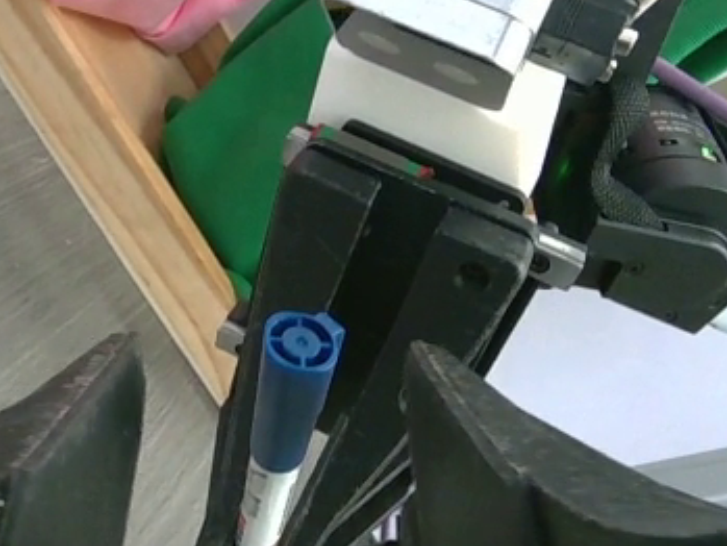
the blue cap at column 298, row 359_width (mm)	12
camera depth of the blue cap at column 298, row 359 (mm)	134
